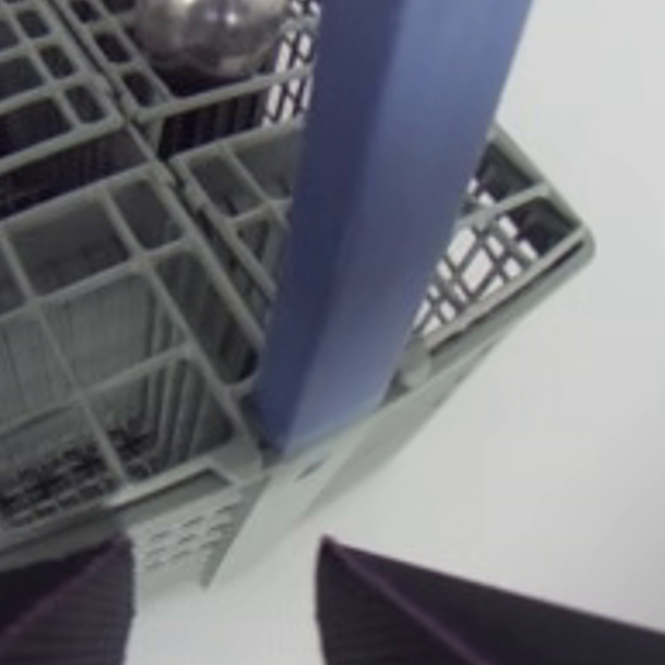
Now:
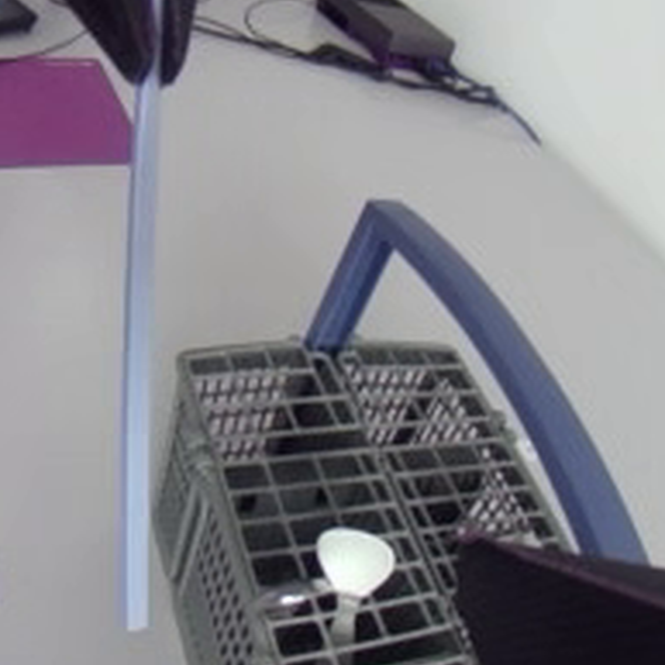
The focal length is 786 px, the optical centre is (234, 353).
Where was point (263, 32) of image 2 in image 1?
out of view
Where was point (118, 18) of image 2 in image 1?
moved
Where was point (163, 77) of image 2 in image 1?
out of view
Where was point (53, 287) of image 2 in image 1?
out of view
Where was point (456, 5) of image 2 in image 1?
out of view
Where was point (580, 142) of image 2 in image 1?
out of view
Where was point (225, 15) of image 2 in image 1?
out of view
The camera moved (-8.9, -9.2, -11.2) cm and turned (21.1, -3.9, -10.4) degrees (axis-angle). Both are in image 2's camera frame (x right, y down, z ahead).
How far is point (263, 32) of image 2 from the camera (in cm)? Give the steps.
Match in image 1: out of view, so can't triangulate
Depth ≈ 105.0 cm
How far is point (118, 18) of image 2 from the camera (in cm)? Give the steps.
Match in image 1: it moved, so can't triangulate
Depth ≈ 14.4 cm
